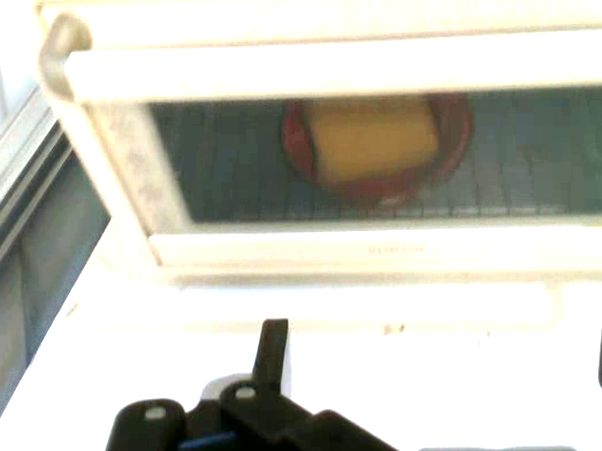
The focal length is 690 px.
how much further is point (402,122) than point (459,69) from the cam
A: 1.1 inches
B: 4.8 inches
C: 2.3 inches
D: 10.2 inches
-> B
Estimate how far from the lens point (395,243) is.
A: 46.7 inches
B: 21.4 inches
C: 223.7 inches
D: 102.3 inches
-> B
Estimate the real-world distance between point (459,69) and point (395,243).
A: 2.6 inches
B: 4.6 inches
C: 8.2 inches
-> C
